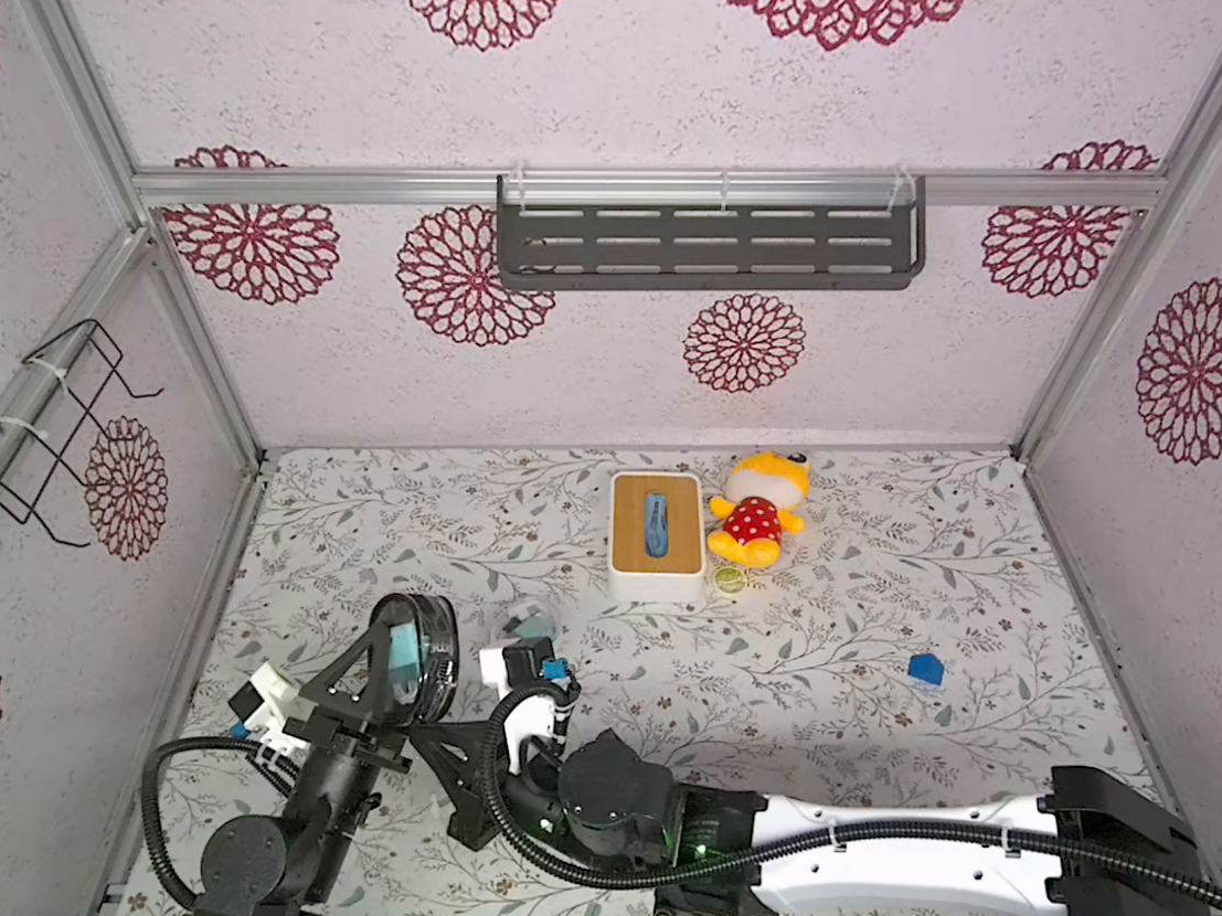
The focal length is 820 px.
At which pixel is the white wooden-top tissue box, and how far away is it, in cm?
(658, 518), 111.1 cm
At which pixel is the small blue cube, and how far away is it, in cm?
(925, 666), 100.7 cm
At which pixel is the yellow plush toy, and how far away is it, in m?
(757, 511), 1.084 m
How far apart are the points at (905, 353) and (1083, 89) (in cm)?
37.0
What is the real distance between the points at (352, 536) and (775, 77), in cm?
77.0
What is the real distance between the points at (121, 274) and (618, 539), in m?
0.643
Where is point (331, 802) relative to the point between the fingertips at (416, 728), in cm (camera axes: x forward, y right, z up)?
-3.5, -5.6, -4.7
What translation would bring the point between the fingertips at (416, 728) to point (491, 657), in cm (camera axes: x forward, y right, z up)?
-6.1, 6.8, 6.6
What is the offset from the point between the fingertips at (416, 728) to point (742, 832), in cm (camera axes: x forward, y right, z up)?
-11.1, 24.0, -4.1
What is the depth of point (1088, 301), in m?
1.076
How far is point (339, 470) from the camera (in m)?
1.218
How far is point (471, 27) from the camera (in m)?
0.832
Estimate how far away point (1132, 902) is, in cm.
41.6
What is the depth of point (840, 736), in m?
0.949
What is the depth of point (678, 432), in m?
1.264
